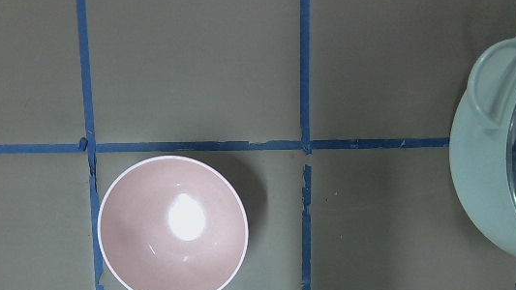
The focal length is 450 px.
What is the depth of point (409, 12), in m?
0.465
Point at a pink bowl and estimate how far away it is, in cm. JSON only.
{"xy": [171, 217], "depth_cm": 49.8}
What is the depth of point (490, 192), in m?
0.389
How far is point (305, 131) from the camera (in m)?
0.487
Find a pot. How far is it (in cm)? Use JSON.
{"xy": [505, 133], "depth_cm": 35.6}
